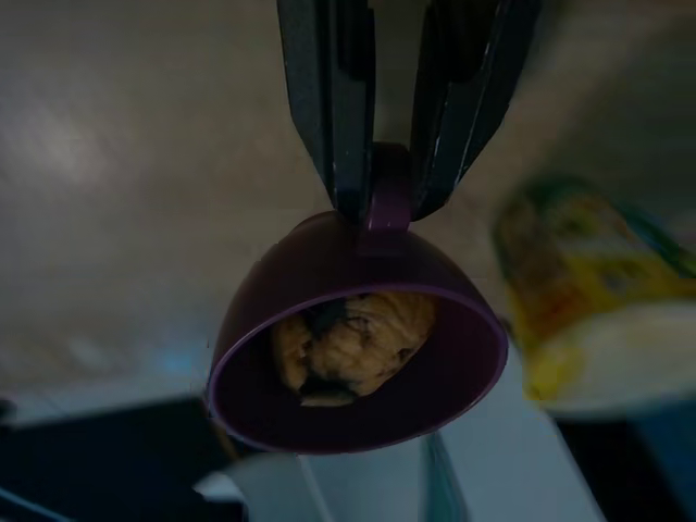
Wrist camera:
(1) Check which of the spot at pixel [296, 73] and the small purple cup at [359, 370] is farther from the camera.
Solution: small purple cup at [359, 370]
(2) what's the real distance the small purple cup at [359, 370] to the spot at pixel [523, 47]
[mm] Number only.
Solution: 121
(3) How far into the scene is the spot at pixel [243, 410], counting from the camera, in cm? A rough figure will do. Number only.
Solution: 15
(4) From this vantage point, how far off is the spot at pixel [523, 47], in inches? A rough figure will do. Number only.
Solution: 3
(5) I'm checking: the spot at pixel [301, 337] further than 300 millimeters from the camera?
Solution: no
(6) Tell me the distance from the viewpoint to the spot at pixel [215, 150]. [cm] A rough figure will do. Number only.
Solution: 19
